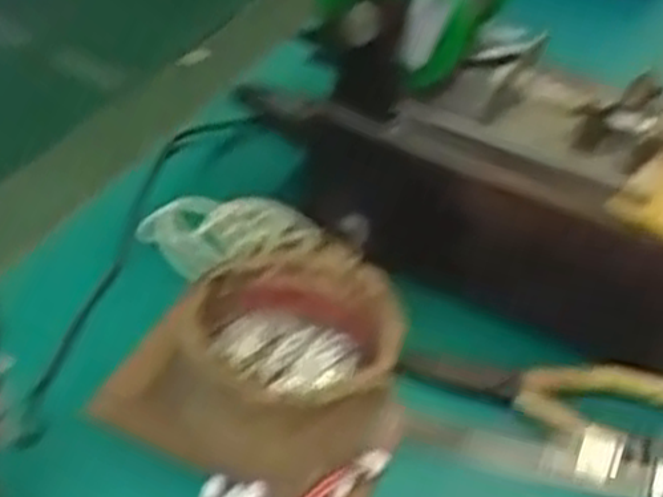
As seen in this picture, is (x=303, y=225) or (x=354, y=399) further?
(x=303, y=225)

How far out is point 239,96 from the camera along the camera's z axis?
49.9cm

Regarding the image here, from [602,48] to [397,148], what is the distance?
1.558 ft

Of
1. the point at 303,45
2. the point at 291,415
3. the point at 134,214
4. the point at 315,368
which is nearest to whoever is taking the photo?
the point at 291,415

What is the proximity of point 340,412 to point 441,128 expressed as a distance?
0.14 metres

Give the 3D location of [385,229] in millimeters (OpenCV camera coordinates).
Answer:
(24, -9, 461)

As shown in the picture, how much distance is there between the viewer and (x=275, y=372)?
0.41m

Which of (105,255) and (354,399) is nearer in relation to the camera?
(354,399)

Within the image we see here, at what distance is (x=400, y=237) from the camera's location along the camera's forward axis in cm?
46.0

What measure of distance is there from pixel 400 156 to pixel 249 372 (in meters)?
0.11

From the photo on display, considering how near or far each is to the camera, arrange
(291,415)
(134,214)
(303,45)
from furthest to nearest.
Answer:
1. (303,45)
2. (134,214)
3. (291,415)

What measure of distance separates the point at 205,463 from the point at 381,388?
71mm

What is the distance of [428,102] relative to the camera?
0.44 m

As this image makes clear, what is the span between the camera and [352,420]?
364 millimetres

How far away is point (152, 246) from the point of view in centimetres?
46.2

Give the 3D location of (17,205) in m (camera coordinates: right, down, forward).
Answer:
(-0.179, -0.025, 0.574)

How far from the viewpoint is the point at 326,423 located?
35.9 cm

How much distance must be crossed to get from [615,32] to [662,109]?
413 mm

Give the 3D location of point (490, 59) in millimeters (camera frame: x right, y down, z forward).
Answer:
(76, -91, 490)

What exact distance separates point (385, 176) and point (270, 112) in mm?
68

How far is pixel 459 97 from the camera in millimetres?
441

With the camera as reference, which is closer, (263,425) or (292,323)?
(263,425)

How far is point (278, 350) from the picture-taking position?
16.33 inches
